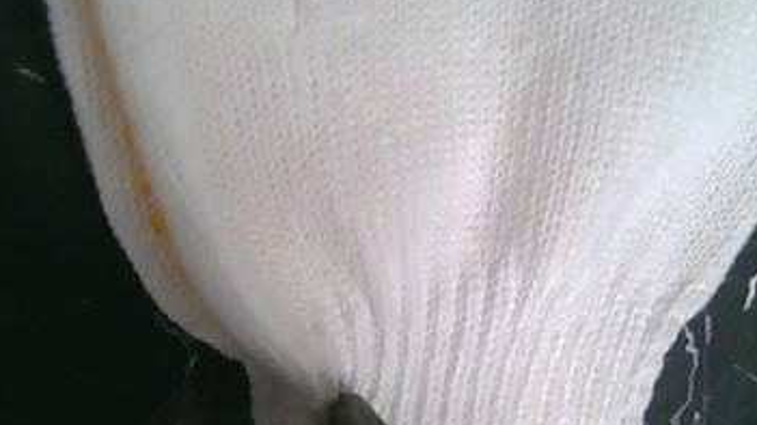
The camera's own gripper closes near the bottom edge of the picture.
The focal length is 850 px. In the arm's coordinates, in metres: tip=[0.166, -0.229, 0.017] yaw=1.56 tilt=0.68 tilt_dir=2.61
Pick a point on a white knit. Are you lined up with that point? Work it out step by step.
White knit: pixel (469, 61)
Going straight down, the gripper lands at: (268, 411)
Offset right in the picture: about 0.029 m
Offset up in the picture: about 0.059 m
Picture right, in the arm's axes = (cos(yaw), sin(yaw)) = (cos(1.56), sin(1.56)) = (0.011, 1.000)
Picture up, in the arm's axes = (-sin(yaw), cos(yaw)) = (-1.000, 0.011)
Move = offset right * picture right + offset up * picture up = 0.029 * (0.011, 1.000) + 0.059 * (-1.000, 0.011) = (-0.059, 0.030) m
Goal = tip + move = (0.166, -0.229) + (-0.059, 0.030) = (0.107, -0.199) m
Length of the move = sqrt((-0.059)^2 + 0.030^2) = 0.066 m
Lined up (within 0.02 m)? 0.066 >= 0.02, so no
